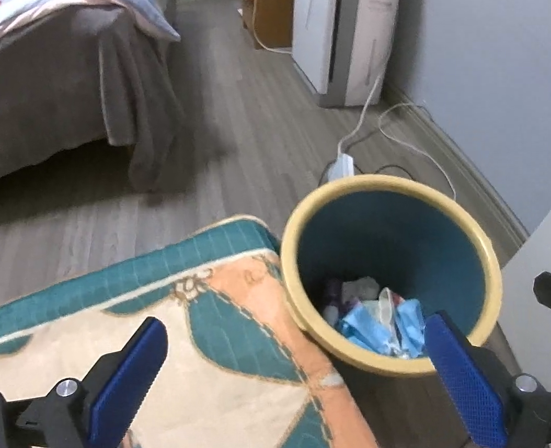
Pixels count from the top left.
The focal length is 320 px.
the patterned cushion at (213,405) depth from viewpoint = 25.6 cm
the spot at pixel (201,170) to the spot at pixel (539,73) straight line = 84.4 cm
closer to camera (the spot at pixel (427,229) vs the spot at pixel (454,377)) = The spot at pixel (454,377)
closest to lens, the spot at pixel (201,170) or the spot at pixel (365,355) = The spot at pixel (365,355)
the spot at pixel (539,73) camera range = 44.7 cm
